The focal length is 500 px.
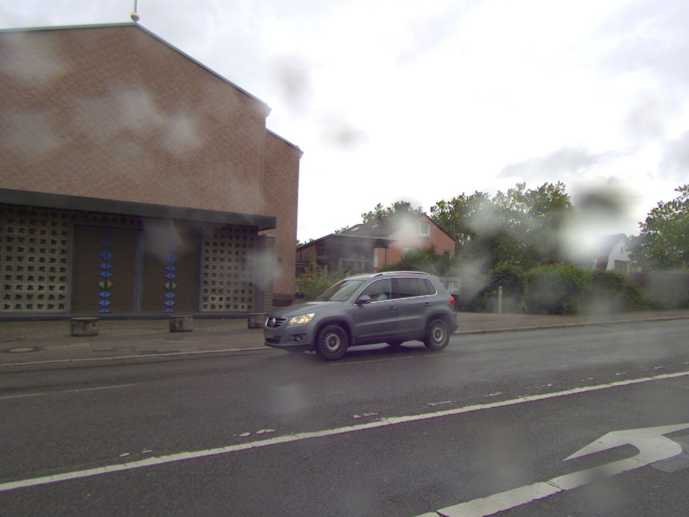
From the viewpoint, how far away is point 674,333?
40.8 feet

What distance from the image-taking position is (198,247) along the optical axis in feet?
65.6

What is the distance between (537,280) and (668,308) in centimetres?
659

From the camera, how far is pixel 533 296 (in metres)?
20.9

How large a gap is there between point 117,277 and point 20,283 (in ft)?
9.54

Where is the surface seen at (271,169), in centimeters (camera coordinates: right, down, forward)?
(-401, -475, 2827)

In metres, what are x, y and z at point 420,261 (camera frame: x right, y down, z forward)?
(4.50, 0.15, 29.30)

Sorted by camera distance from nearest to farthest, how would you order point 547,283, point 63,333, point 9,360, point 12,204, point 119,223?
1. point 9,360
2. point 63,333
3. point 12,204
4. point 119,223
5. point 547,283

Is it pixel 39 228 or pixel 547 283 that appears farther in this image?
pixel 547 283

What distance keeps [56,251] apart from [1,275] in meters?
1.70

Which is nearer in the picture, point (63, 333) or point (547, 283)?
point (63, 333)

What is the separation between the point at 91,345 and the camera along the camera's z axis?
10760 millimetres

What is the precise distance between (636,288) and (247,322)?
19.2m

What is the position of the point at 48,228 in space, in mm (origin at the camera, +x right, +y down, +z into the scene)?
(-10044, -968, 17625)

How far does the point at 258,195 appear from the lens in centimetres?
2515

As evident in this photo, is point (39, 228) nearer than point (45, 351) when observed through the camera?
No

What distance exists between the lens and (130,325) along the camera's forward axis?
1504 centimetres

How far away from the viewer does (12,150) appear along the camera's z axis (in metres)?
20.2

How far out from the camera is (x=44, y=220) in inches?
690

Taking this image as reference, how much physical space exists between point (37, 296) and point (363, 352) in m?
13.1

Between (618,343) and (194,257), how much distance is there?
15.4 m

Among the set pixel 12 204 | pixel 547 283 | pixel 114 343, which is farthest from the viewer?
pixel 547 283

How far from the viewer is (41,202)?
16.6m
